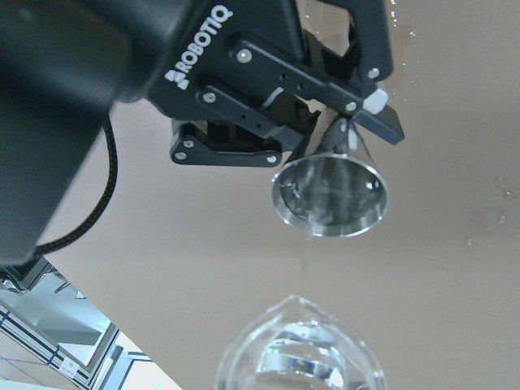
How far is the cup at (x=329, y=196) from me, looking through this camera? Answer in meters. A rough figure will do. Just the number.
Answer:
0.16
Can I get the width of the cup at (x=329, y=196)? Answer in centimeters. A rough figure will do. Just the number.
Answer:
4
